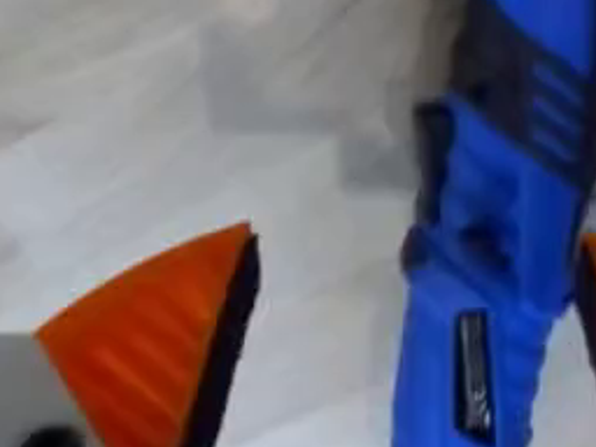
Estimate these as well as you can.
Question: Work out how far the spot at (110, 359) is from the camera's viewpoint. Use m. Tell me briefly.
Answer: About 0.146 metres.

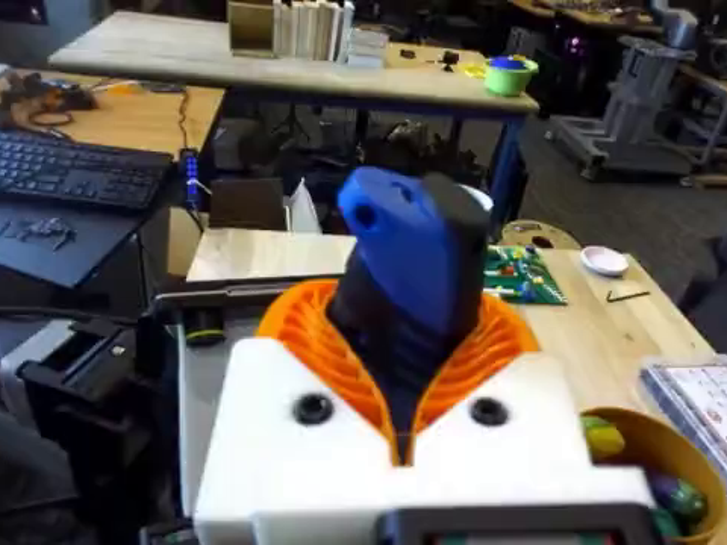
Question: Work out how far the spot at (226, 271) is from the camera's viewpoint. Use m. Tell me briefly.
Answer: About 0.820 metres.

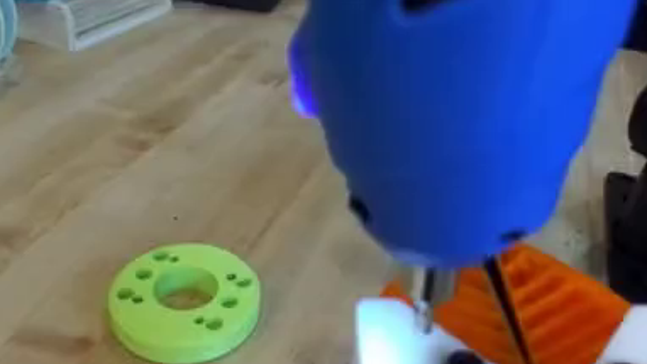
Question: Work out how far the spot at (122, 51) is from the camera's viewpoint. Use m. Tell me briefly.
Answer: About 0.697 metres.

